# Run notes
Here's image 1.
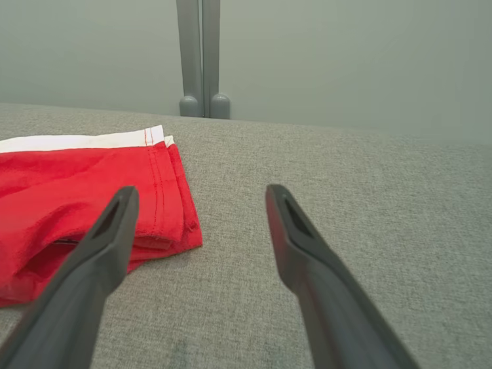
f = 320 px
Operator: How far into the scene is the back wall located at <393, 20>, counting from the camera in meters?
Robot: 0.512
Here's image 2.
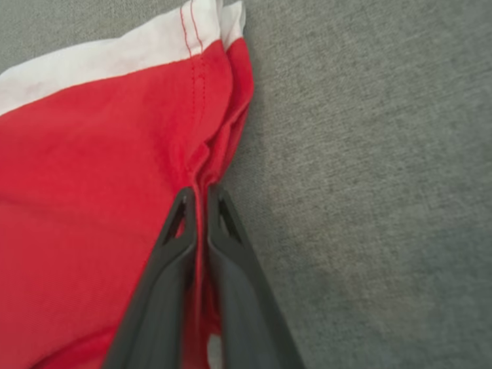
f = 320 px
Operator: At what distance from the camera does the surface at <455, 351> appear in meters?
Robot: 0.100
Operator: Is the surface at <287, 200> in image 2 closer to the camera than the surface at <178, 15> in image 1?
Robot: Yes.
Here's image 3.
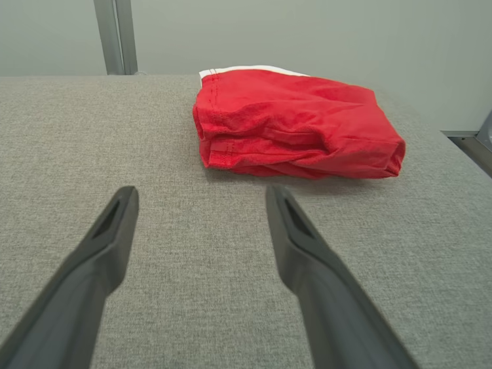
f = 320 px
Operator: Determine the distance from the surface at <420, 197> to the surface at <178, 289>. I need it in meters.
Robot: 0.205
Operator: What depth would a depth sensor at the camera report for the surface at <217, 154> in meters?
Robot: 0.243
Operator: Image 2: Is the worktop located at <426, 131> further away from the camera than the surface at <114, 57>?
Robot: No.
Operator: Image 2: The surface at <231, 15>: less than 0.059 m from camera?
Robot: No.
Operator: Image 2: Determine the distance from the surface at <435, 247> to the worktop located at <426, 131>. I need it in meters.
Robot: 0.034
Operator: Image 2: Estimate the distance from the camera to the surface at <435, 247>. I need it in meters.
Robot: 0.103
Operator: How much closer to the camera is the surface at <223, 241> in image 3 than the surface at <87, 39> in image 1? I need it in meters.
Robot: 0.310
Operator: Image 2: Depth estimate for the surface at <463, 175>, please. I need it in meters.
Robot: 0.104
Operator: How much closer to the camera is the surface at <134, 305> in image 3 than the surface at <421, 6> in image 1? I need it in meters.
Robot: 0.324
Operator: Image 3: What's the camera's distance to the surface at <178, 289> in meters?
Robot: 0.185
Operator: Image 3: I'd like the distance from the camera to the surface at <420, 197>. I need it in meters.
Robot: 0.280
